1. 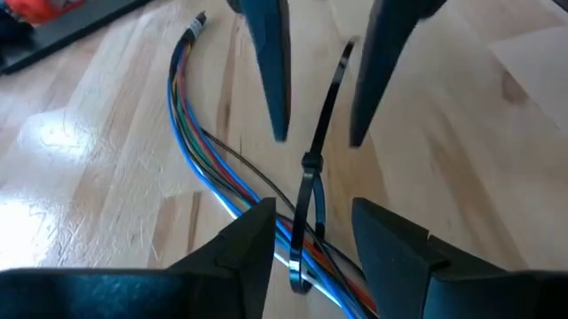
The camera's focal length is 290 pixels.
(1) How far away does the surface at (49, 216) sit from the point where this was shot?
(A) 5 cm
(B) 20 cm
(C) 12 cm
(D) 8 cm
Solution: (B) 20 cm
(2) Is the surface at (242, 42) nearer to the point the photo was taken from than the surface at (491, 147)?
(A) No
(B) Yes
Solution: (A) No
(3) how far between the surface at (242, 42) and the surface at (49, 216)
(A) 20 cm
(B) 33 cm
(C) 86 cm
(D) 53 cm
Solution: (A) 20 cm
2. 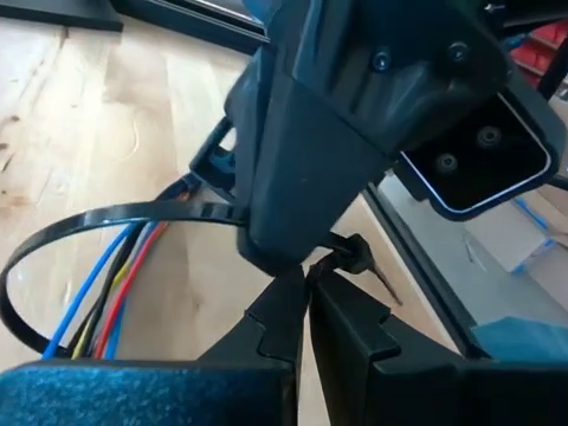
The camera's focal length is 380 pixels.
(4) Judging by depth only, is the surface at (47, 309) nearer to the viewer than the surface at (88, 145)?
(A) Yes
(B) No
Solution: (A) Yes
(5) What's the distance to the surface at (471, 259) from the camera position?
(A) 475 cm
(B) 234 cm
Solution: (B) 234 cm
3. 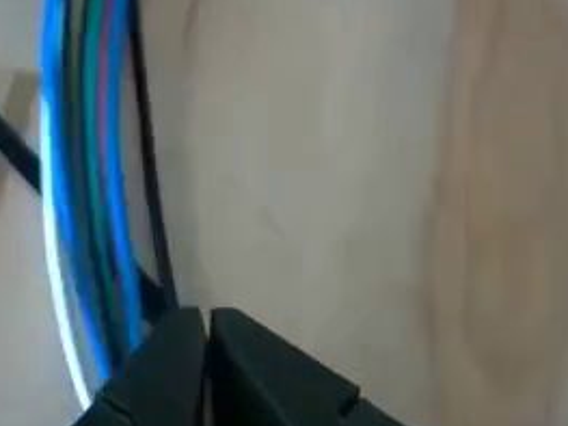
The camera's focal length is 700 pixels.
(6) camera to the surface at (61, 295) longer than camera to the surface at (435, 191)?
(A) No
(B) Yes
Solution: (A) No
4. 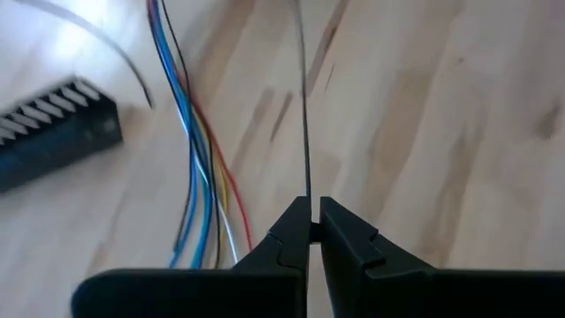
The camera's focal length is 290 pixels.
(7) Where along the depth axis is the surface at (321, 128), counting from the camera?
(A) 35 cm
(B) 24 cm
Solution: (B) 24 cm
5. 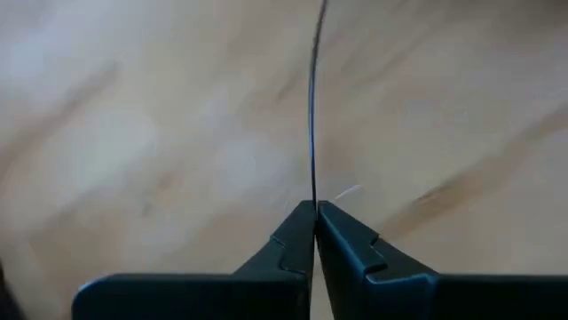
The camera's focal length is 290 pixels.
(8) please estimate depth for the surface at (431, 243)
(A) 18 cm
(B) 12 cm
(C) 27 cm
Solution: (B) 12 cm
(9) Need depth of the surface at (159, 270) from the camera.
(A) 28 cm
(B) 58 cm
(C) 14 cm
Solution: (C) 14 cm
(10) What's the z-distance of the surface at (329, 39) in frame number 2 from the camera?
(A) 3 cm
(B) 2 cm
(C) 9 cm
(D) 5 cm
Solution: (C) 9 cm
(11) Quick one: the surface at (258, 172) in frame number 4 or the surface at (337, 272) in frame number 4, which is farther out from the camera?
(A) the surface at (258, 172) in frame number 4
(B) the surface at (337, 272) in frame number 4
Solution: (A) the surface at (258, 172) in frame number 4
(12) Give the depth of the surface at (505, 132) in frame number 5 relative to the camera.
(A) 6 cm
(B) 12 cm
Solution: (B) 12 cm
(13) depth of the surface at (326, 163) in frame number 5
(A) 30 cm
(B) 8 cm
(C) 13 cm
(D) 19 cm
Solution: (C) 13 cm
